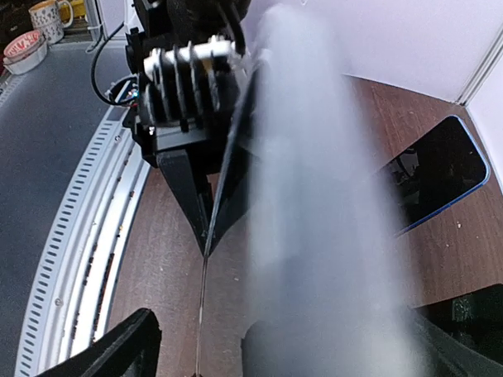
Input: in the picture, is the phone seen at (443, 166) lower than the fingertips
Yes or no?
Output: No.
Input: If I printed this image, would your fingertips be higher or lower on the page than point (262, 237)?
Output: Lower.
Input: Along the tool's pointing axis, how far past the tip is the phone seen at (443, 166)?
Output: 13.8 centimeters.
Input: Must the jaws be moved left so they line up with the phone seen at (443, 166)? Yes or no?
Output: No.
